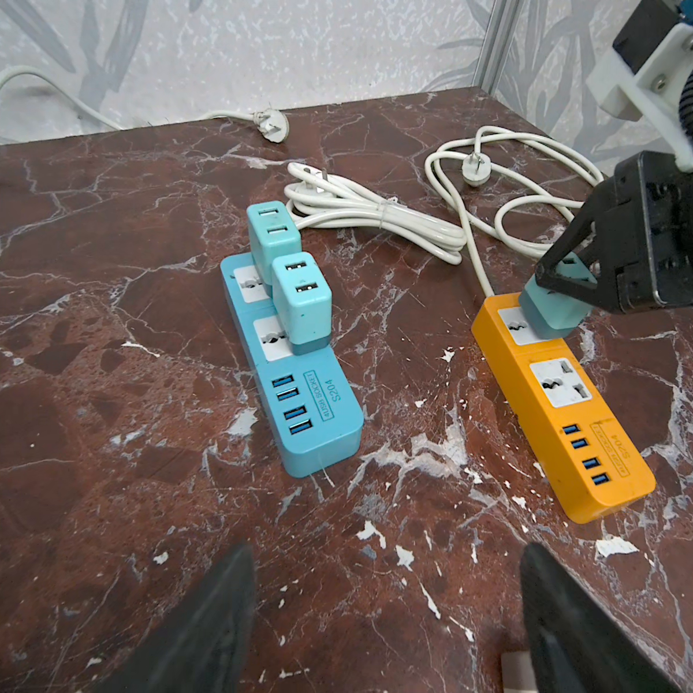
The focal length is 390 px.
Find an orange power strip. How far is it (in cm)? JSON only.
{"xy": [559, 390], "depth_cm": 26.8}
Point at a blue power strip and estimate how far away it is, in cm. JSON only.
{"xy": [297, 383], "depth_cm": 23.8}
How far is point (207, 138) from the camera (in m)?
0.439
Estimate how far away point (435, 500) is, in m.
0.241
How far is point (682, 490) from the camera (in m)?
0.274
